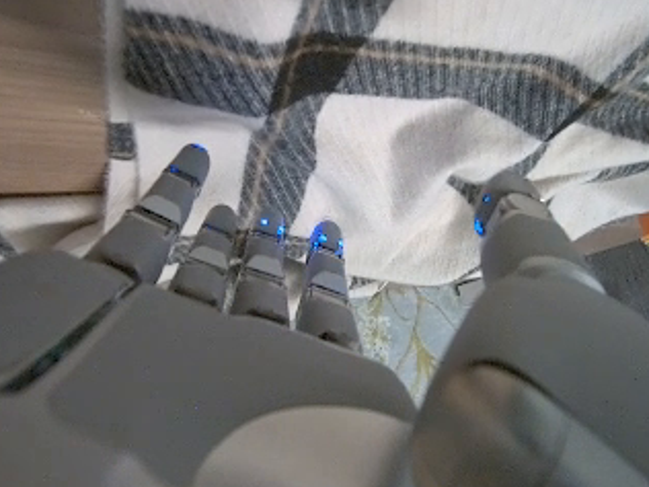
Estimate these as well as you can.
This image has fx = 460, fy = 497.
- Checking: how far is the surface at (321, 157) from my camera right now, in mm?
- 253 millimeters
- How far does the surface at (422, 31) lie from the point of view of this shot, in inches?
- 7.5 inches
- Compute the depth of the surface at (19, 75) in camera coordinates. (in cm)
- 17.1 centimeters
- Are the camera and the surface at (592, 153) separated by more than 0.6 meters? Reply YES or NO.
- NO
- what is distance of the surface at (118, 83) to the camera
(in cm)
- 18.4 centimeters
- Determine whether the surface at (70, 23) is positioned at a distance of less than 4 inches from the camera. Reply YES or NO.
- NO
